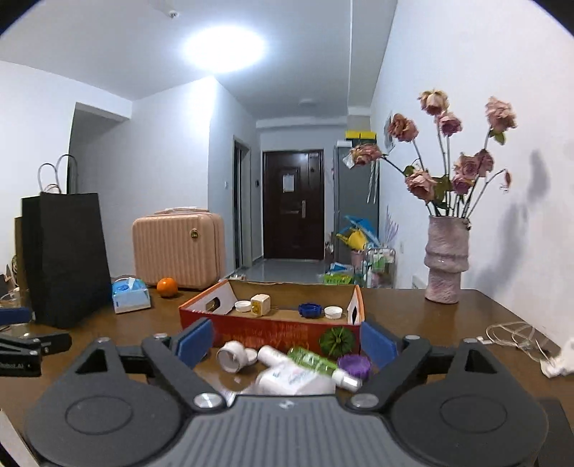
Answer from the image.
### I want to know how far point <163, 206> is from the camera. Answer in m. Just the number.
3.04

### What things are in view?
There is a table, an open divided box, a vase of flowers, a black box, a peach-coloured box, a small round orange item, various small objects, a dark door and a black gripper.

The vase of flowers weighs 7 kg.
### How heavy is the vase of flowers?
7 kg

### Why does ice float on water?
Ice floats because it is less dense than liquid water.

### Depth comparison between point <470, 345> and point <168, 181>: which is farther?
point <168, 181>

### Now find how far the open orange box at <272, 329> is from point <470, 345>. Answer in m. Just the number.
0.37

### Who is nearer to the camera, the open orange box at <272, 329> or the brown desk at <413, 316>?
open orange box

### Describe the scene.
A brown tabletop in a white-walled room holds a cluster of small objects in front of an open, divided box. A tall vase of dried-looking pink flowers stands on the right, and a dark door is visible in the background. Black gripper parts reach in from the bottom of the view.

